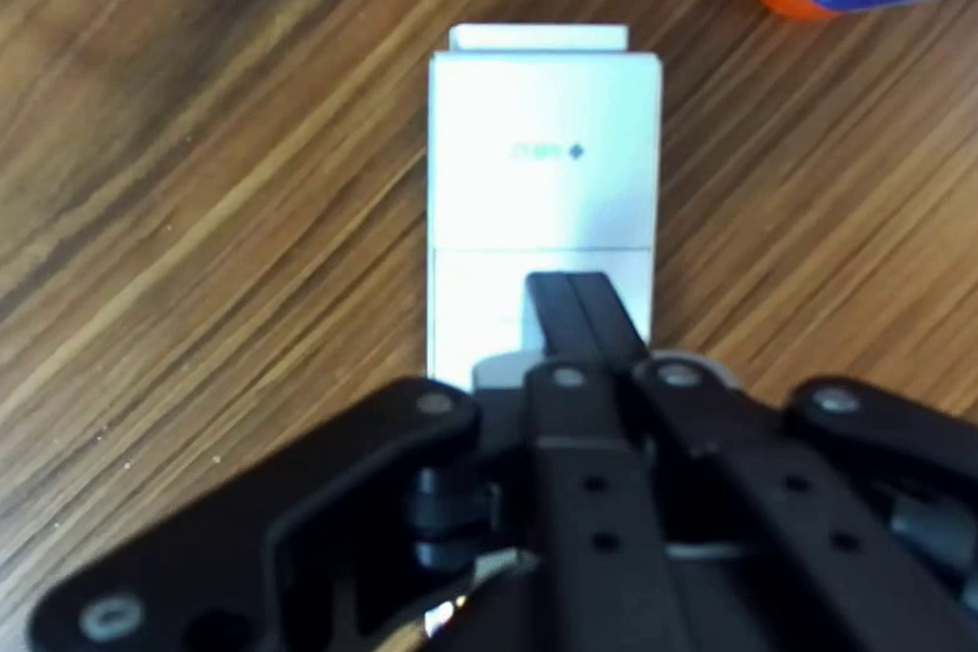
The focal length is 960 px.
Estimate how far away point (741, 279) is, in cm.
20.2
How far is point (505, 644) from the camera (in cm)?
8.4
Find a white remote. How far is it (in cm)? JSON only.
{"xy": [541, 193], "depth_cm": 17.7}
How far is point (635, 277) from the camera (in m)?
0.18
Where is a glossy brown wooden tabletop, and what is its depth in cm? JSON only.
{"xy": [12, 282], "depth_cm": 19.3}
